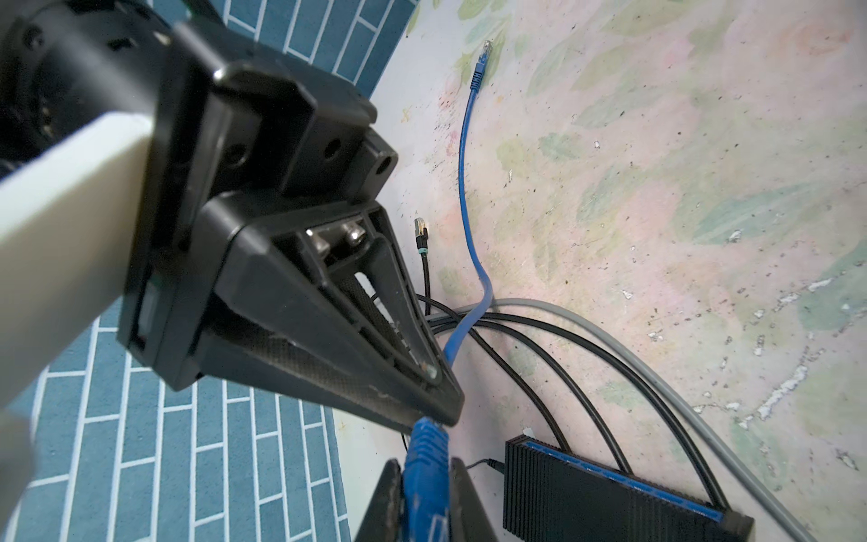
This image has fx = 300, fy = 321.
Prompt: If a torch held at the camera lights two identical objects, which ends up lit more strongly, the switch seen at column 609, row 488 or the gold plug seen at column 421, row 231? Format: JSON
Response: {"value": "the switch"}

Prompt: If a tool sweeps the switch seen at column 609, row 488 rightward in the camera image, does the switch seen at column 609, row 488 get closer to the gold plug seen at column 421, row 231? Format: JSON
Response: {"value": "no"}

Prompt: If you push the switch seen at column 609, row 488 sideways from its left side, as seen from the camera, does it move away from the gripper or toward the gripper? Format: JSON
Response: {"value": "away from the gripper"}

Prompt: Were the two exactly the same model, which would appear bigger in this gripper's view, the switch seen at column 609, row 488 or the gold plug seen at column 421, row 231? Format: JSON
Response: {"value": "the switch"}

